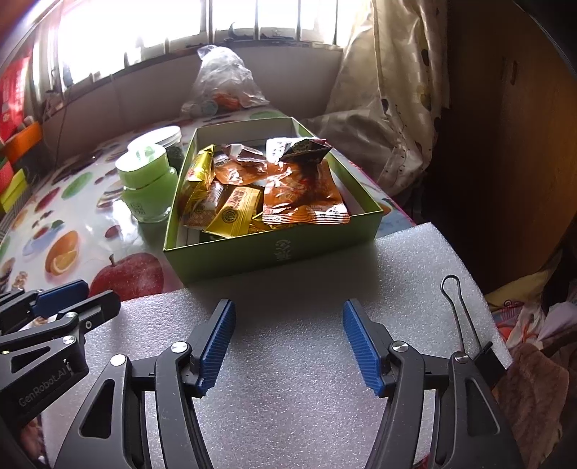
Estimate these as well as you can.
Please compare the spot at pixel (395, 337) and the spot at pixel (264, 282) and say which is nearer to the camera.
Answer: The spot at pixel (395, 337)
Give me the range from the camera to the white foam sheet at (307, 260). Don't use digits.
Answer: Fifteen centimetres
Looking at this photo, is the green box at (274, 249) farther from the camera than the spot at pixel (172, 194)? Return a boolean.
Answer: False
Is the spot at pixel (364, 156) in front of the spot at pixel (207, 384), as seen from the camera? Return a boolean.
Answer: False
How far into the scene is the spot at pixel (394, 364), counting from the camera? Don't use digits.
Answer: Seven centimetres
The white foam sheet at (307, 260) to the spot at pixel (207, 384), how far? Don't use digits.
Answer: Ten centimetres
